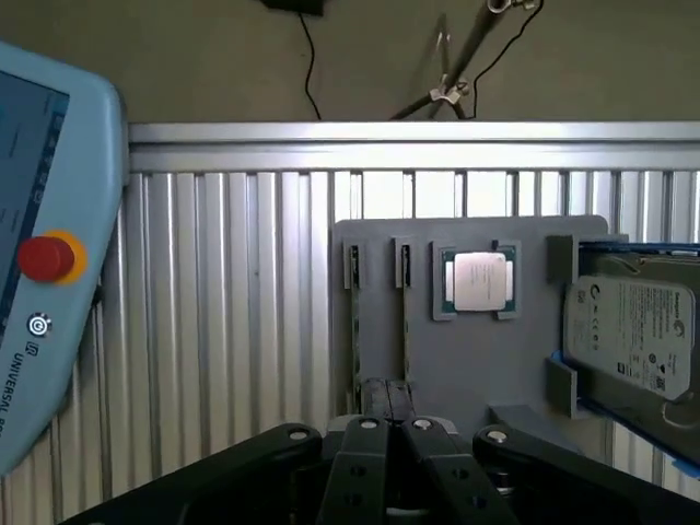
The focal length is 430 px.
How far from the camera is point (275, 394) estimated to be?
33.6 cm

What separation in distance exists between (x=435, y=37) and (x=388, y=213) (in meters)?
0.989

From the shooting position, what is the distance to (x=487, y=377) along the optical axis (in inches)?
12.88

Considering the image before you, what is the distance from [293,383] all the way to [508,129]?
256 millimetres

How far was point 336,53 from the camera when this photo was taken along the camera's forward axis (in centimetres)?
111.8

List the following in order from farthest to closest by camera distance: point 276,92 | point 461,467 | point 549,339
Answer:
point 276,92 → point 549,339 → point 461,467

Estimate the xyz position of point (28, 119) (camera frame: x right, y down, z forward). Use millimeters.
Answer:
(-212, -98, 282)

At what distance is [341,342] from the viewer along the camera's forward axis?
0.332m

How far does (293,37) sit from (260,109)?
20.7 centimetres

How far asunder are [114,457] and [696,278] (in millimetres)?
401

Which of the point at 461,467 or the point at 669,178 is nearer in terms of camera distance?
the point at 461,467

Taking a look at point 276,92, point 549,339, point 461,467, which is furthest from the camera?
point 276,92

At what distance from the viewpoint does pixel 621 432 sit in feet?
1.109

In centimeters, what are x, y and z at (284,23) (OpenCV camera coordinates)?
(-16.7, -63.7, 111.5)

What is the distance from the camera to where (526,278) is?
0.323 meters

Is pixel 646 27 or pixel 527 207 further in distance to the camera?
pixel 646 27

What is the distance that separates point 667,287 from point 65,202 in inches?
14.26

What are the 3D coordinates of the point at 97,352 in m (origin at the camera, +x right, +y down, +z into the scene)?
(-0.196, 0.067, 0.333)

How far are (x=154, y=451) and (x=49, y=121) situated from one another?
253 mm

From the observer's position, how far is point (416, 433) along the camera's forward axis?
0.105 m

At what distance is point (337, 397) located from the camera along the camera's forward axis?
1.101ft

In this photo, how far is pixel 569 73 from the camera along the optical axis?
112.6 cm

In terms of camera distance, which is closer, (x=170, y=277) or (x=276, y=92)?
(x=170, y=277)
